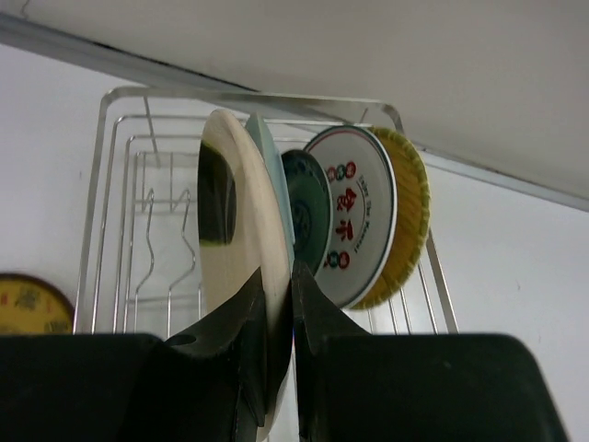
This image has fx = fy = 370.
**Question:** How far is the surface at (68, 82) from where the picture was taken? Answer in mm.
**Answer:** Around 460 millimeters.

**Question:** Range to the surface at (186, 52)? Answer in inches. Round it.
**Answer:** I'd estimate 19 inches.

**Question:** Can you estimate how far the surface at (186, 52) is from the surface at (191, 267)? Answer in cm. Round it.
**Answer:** Roughly 29 centimeters in a straight line.

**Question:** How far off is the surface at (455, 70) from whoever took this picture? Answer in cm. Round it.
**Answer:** Its depth is about 44 centimeters.

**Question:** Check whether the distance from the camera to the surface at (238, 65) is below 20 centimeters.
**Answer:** Nope.

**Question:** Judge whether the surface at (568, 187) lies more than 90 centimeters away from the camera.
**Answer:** Nope.

